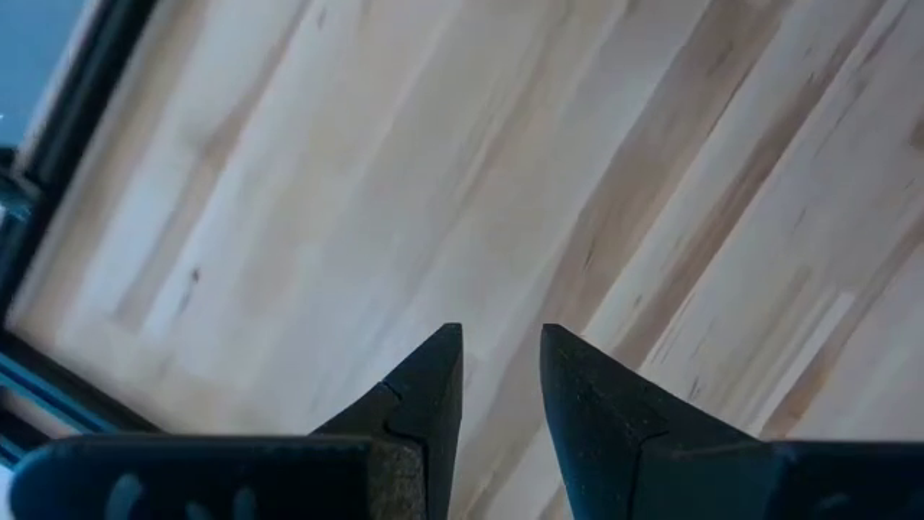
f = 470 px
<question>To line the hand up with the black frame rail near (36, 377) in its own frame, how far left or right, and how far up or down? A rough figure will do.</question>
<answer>32 cm to the left / 14 cm down.</answer>
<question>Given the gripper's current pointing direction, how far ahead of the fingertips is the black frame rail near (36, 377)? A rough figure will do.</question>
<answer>Around 19 cm.</answer>
